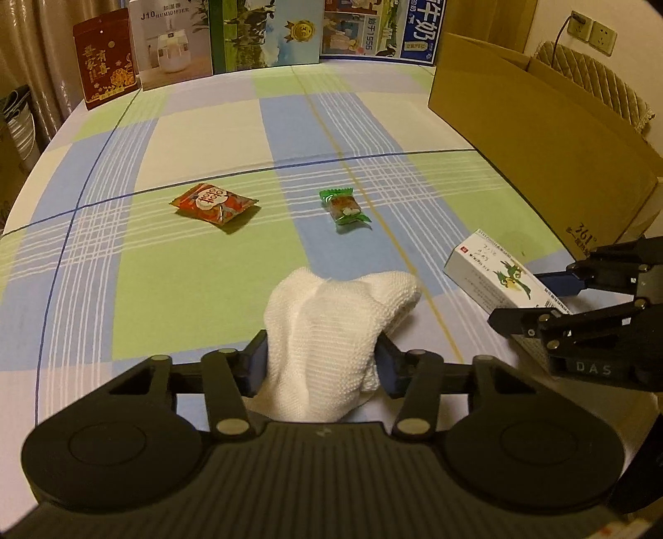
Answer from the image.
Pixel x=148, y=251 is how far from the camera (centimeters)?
~21.8 cm
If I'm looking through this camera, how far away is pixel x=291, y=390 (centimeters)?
~13.1 cm
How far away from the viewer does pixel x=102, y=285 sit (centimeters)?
~19.4 cm
